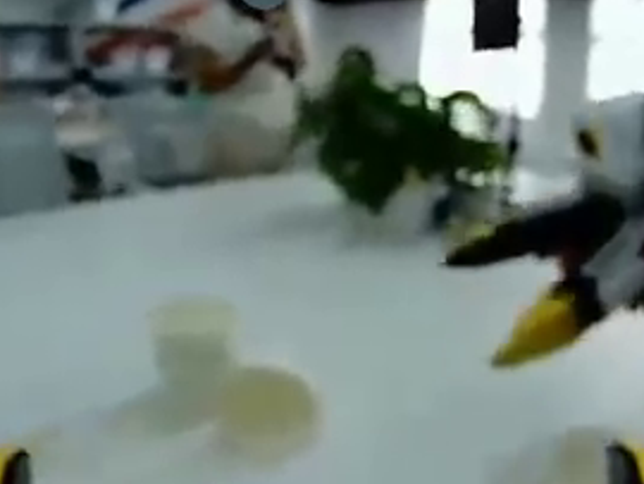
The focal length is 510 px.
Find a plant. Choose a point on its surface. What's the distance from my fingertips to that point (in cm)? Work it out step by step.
Where the fingertips would meet: pixel (296, 433), depth ~ 12.4 cm
Plant: pixel (385, 139), depth ~ 80.0 cm
Forward = object depth - fingertip depth = 80.0 - 12.4 = 67.6 cm
Right of the fingertips ~ 12.9 cm
Down from the fingertips ~ -20.8 cm
Straight-line distance = sqrt(forward**2 + right**2 + down**2) = sqrt(67.6**2 + 12.9**2 + (-20.8)**2) = 71.9 cm
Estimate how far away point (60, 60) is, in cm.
442.8
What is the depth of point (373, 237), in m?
0.913
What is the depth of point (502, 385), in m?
0.433
